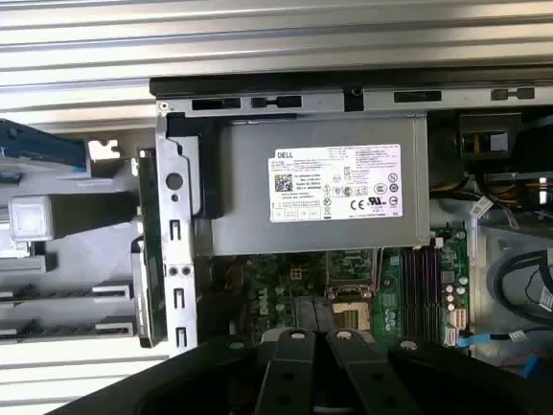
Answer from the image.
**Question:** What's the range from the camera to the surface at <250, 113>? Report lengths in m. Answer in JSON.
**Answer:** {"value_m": 0.209}

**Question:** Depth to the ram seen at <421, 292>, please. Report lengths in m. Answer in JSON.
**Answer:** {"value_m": 0.362}

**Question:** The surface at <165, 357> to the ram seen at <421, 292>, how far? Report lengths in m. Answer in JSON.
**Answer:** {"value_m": 0.265}

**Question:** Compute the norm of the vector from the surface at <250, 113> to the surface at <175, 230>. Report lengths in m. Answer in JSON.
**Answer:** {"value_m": 0.076}

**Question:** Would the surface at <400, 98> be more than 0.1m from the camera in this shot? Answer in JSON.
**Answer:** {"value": true}

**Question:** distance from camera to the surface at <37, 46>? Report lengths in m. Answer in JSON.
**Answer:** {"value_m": 0.374}

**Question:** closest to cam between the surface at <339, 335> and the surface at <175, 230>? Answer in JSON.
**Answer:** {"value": "surface at <339, 335>"}

